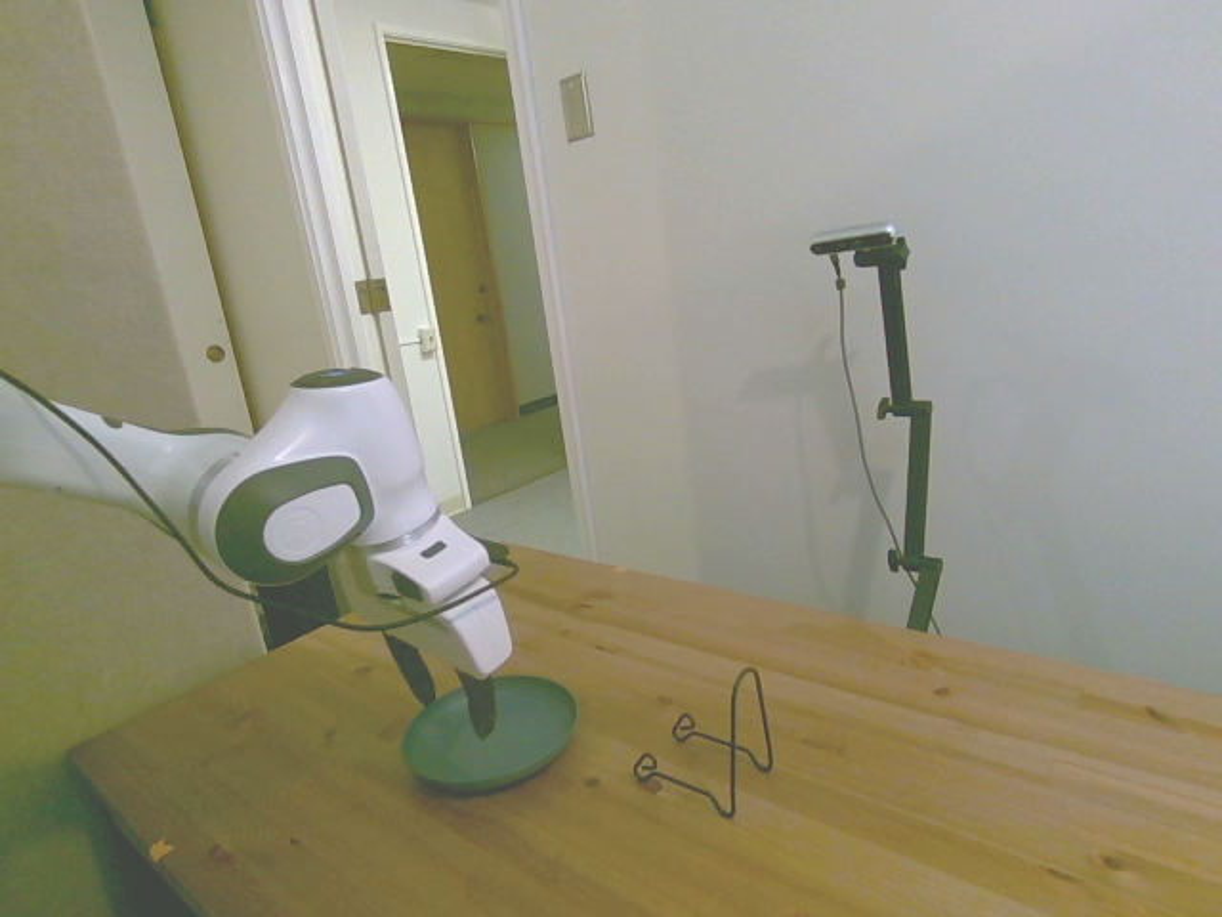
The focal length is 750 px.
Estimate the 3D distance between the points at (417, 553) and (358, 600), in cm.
15.3
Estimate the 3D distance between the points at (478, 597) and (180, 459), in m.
0.249
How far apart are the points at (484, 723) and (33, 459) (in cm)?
40.3
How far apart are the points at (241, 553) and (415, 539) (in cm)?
13.4
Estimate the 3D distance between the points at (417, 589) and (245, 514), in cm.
14.0
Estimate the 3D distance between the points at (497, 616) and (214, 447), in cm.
25.2
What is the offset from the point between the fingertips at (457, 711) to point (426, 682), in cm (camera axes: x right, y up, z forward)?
-3.4, 2.2, 1.7
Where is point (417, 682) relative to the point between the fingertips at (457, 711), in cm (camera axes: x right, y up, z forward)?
-4.1, 2.5, 0.8
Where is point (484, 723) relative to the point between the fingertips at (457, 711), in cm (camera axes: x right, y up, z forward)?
3.3, 0.3, -4.1
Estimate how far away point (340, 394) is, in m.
0.547
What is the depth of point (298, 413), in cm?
54.4
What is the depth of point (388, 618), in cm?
68.2
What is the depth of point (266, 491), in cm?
50.5
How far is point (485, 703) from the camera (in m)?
0.673
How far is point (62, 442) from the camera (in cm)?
50.6
